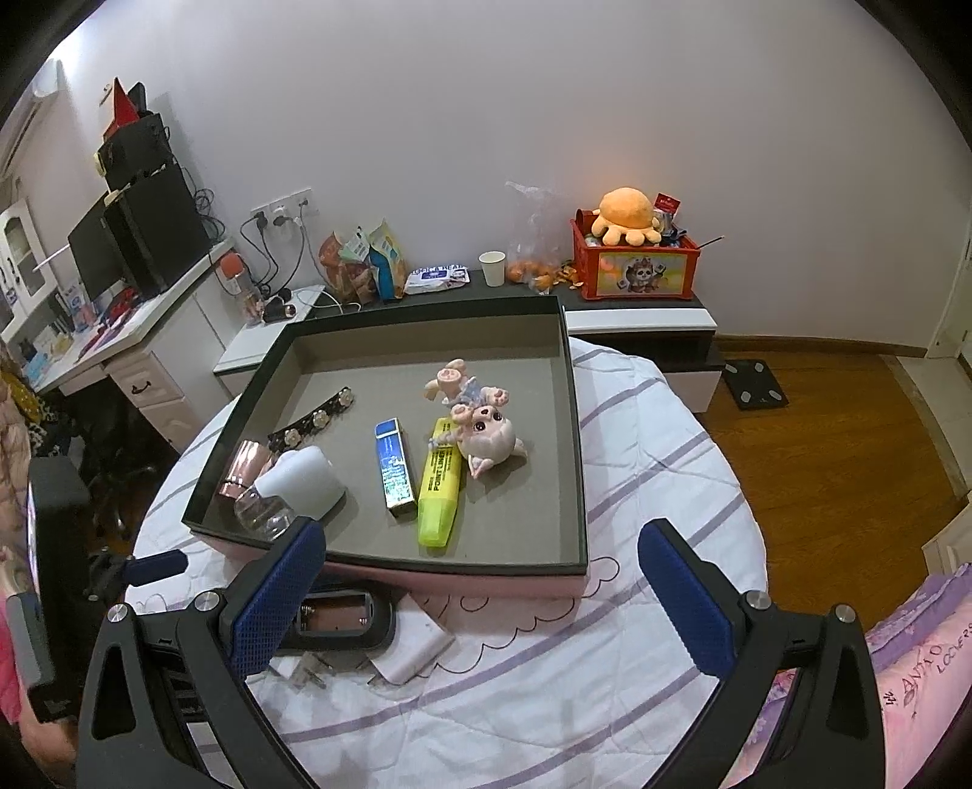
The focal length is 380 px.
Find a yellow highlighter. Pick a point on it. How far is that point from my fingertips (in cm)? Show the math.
Where the fingertips would meet: pixel (482, 519), depth ≈ 12.9 cm
Yellow highlighter: pixel (443, 464), depth ≈ 26.4 cm
Ahead = object depth - fingertip depth = 26.4 - 12.9 = 13.5 cm
Right of the fingertips ≈ -2.6 cm
Down from the fingertips ≈ -0.2 cm
Straight-line distance = √(ahead² + right² + down²) = √(13.5² + (-2.6)² + (-0.2)²) = 13.7 cm
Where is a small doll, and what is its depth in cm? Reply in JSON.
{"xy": [484, 436], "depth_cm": 24.9}
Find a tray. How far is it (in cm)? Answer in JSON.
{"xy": [517, 541], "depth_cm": 23.4}
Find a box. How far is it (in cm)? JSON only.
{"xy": [612, 272], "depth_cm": 88.8}
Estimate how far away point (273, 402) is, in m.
0.333
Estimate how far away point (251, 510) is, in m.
0.228
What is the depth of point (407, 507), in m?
0.252
